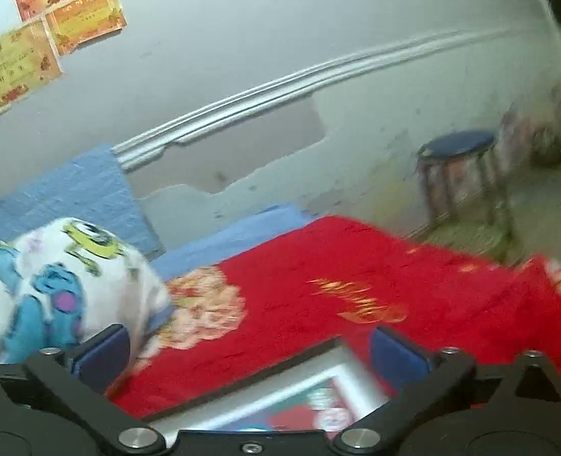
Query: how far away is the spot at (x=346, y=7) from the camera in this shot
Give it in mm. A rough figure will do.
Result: 1355
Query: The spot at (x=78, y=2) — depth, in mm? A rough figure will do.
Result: 1005
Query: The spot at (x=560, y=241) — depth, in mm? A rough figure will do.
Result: 1219
